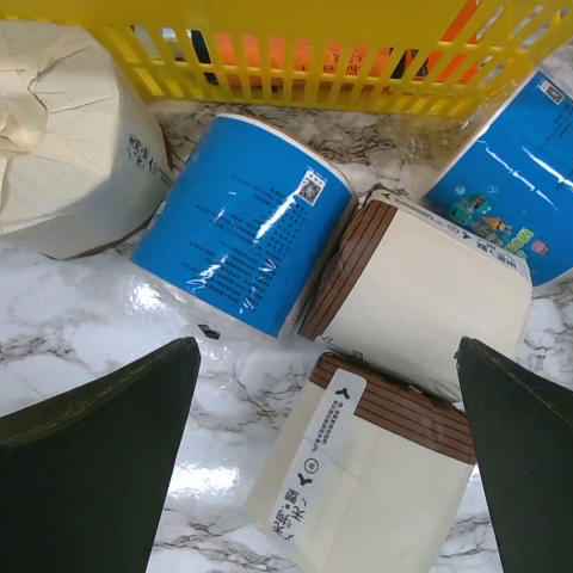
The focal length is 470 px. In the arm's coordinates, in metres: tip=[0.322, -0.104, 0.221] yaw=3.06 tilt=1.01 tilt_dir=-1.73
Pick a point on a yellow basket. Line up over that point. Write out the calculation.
Yellow basket: at (275, 53)
Spot straight below the gripper: (302, 351)
Offset right in the image ~ -0.022 m
Offset up in the image ~ 0.178 m
Image right, in the arm's axes = (cos(yaw), sin(yaw)) = (cos(3.06), sin(3.06)) = (-0.997, 0.082)
Image up, in the arm's axes = (-sin(yaw), cos(yaw)) = (-0.082, -0.997)
Move = offset right * image right + offset up * image up = -0.022 * (-0.997, 0.082) + 0.178 * (-0.082, -0.997) = (0.007, -0.179) m
Target = tip + move = (0.322, -0.104) + (0.007, -0.179) = (0.329, -0.283) m
Length of the move = sqrt(0.007**2 + (-0.179)**2) = 0.179 m
Already lined up (within 0.02 m)? 0.179 >= 0.02, so no
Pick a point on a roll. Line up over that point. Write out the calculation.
Roll: at (412, 283)
Spot straight below the gripper: (302, 351)
Offset right in the image ~ 0.054 m
Offset up in the image ~ 0.036 m
Image right, in the arm's axes = (cos(yaw), sin(yaw)) = (cos(3.06), sin(3.06)) = (-0.997, 0.082)
Image up, in the arm's axes = (-sin(yaw), cos(yaw)) = (-0.082, -0.997)
Move = offset right * image right + offset up * image up = 0.054 * (-0.997, 0.082) + 0.036 * (-0.082, -0.997) = (-0.057, -0.031) m
Target = tip + move = (0.322, -0.104) + (-0.057, -0.031) = (0.265, -0.135) m
Length of the move = sqrt((-0.057)**2 + (-0.031)**2) = 0.065 m
Already lined up (within 0.02 m)? 0.065 >= 0.02, so no
